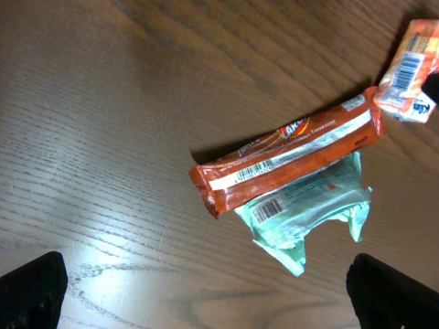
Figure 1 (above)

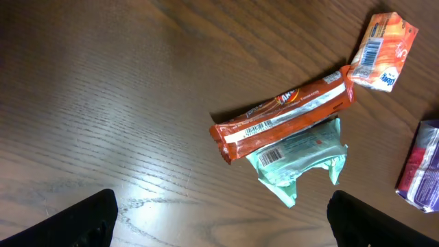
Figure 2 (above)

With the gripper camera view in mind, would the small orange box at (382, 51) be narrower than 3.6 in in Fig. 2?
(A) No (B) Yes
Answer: (B)
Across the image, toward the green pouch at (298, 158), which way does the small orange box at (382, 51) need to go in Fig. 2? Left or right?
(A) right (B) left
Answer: (B)
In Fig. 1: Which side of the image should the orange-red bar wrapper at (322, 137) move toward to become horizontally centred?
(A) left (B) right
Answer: (A)
